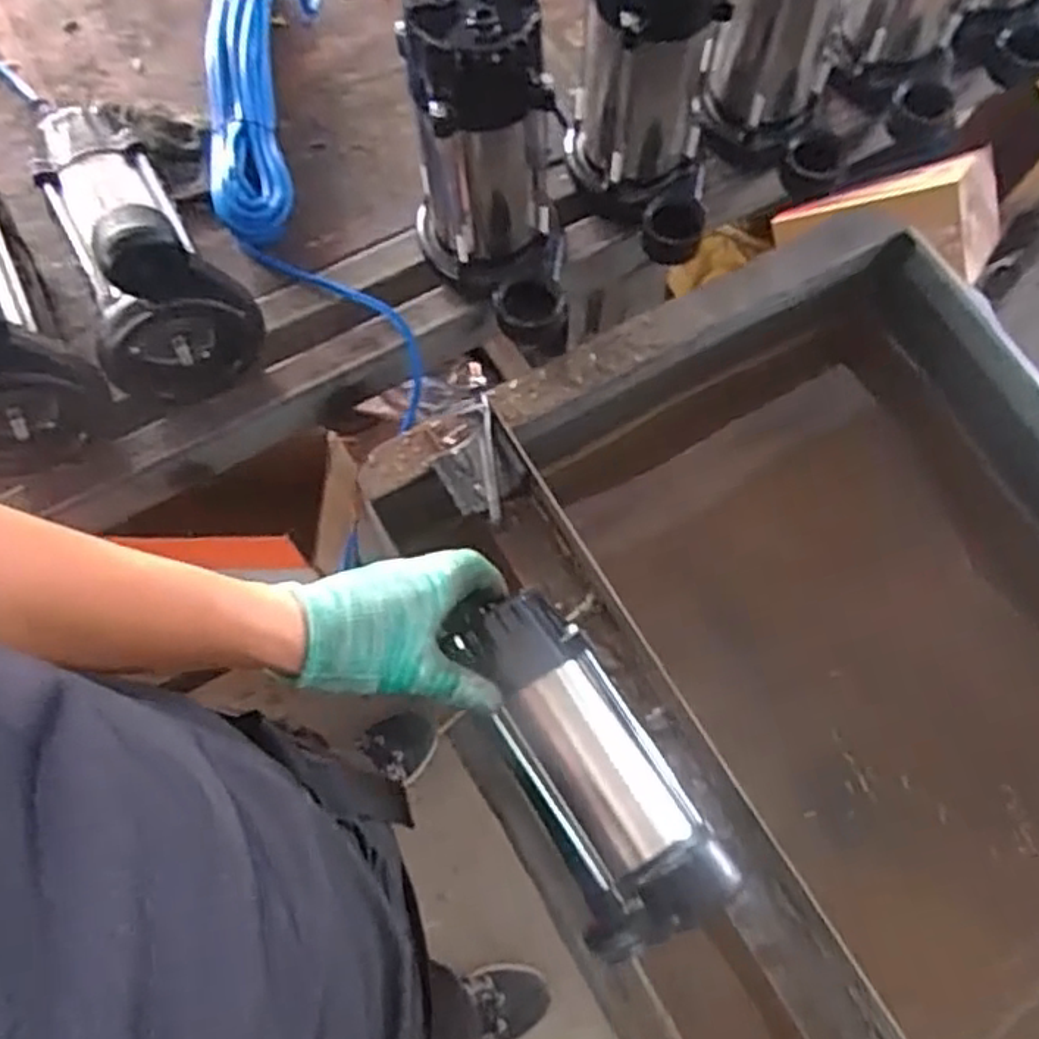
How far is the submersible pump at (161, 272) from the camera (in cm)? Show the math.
Edges: (38, 121), (230, 388)
Actual span: about 25.4 cm
Apparent span = sqrt((230 - 38)^2 + (388 - 121)^2) = 329 px
Focal length: about 840 px
Depth = focal length * actual span / apparent span = 840 * 25.4 / 329 = 64.9 cm
